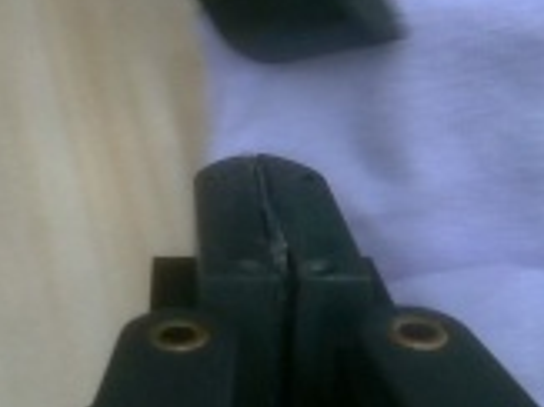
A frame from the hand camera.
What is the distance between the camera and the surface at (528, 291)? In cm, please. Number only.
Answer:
9.2
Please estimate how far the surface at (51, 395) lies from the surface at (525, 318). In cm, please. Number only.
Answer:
6.9
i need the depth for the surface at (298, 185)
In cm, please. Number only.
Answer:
9.2
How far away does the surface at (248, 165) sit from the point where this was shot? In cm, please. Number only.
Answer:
9.7
